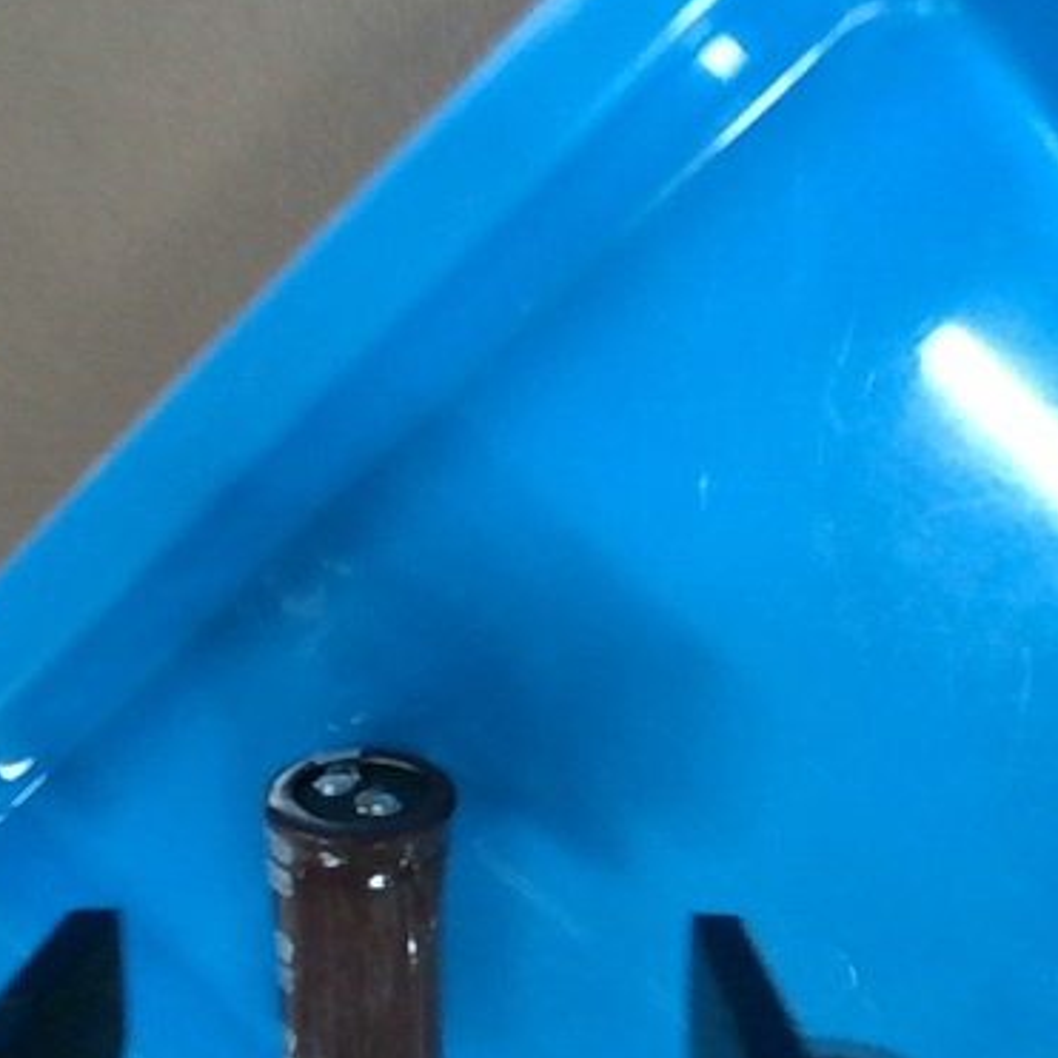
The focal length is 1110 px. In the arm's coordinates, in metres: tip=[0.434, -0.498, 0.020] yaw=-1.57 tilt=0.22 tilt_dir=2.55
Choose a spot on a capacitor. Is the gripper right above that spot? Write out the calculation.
Capacitor: at (357, 962)
Going straight down, the gripper lands at: (404, 986)
Gap right in the image ≈ -0.006 m
Gap up in the image ≈ 0.005 m
Image right, in the arm's axes = (cos(yaw), sin(yaw)) = (cos(-1.57), sin(-1.57)) = (0.001, -1.000)
Image up, in the arm's axes = (-sin(yaw), cos(yaw)) = (1.000, 0.001)
Move = gap right × image right + gap up × image up = -0.006 × (0.001, -1.000) + 0.005 × (1.000, 0.001) = (0.005, 0.006) m
Goal = tip + move = (0.434, -0.498) + (0.005, 0.006) = (0.439, -0.492) m
Length of the move = √(0.005² + 0.006²) = 0.008 m
Lined up (within 0.02 m)? 0.008 < 0.02, so yes
